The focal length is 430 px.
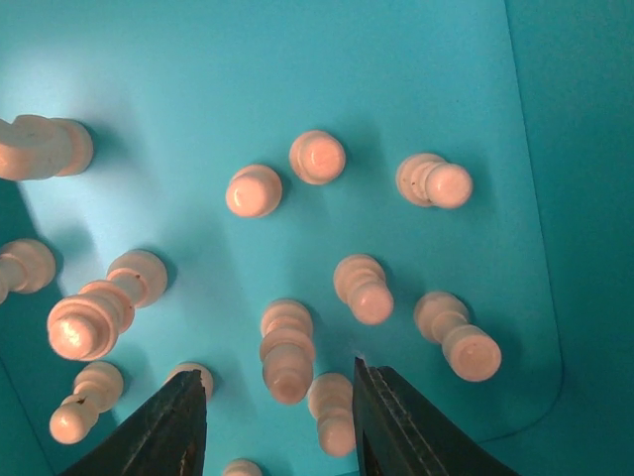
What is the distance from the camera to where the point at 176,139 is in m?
0.126

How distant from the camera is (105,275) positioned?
0.133m

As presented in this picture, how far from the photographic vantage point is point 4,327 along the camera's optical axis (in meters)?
0.134

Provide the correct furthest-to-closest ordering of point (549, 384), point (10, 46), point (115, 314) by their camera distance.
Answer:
point (549, 384) → point (10, 46) → point (115, 314)

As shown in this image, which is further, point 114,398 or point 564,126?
point 114,398

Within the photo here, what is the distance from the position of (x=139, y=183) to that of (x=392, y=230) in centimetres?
8.1

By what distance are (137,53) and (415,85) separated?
8.2 centimetres

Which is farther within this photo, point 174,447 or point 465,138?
point 465,138

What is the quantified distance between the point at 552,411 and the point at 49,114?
0.630 feet

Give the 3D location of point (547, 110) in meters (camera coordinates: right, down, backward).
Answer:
(0.061, -0.034, -0.118)

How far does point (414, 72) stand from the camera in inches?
5.03

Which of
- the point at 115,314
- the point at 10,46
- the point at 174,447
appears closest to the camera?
the point at 174,447

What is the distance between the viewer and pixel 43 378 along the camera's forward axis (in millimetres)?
139

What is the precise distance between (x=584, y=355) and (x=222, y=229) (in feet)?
0.383

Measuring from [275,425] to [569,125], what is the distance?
0.418 feet

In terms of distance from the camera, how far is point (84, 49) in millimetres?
119

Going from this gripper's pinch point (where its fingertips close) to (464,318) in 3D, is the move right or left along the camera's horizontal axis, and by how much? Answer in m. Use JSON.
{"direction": "right", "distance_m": 0.050}

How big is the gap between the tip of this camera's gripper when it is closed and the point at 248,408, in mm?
60

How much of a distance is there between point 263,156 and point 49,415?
0.389ft

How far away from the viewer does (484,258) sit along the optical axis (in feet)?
0.462

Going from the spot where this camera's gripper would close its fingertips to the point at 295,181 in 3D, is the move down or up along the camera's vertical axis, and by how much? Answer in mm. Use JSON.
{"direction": "up", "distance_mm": 52}

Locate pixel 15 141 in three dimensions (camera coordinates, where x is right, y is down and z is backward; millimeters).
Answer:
(-70, -22, -93)

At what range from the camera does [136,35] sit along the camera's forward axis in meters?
0.119

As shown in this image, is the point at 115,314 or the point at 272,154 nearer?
the point at 115,314

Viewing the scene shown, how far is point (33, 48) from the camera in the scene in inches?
4.63

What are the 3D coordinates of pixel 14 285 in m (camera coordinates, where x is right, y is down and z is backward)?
(-0.087, 0.014, -0.115)

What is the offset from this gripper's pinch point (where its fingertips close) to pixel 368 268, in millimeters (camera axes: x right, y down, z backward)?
(22, -26, -36)
